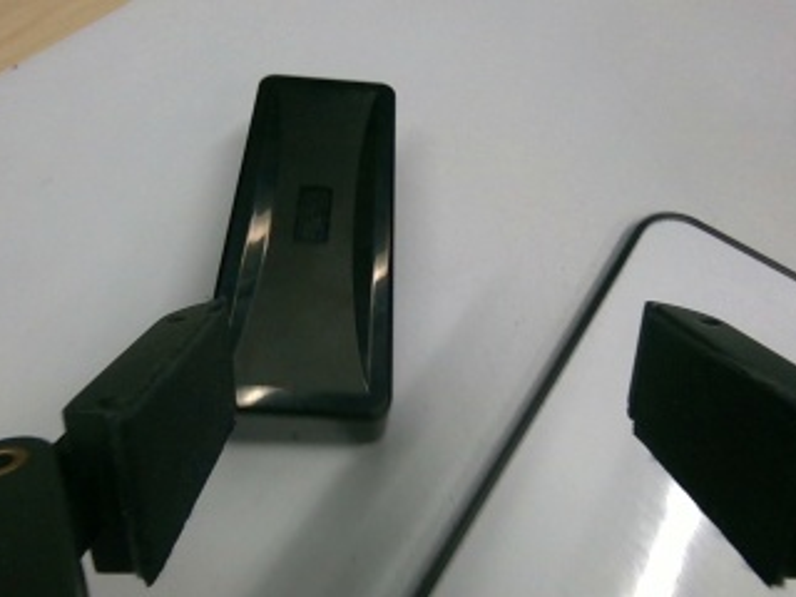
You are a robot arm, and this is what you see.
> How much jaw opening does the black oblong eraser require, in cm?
Approximately 4.9 centimeters.
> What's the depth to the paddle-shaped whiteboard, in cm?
19.5 centimeters from the camera.
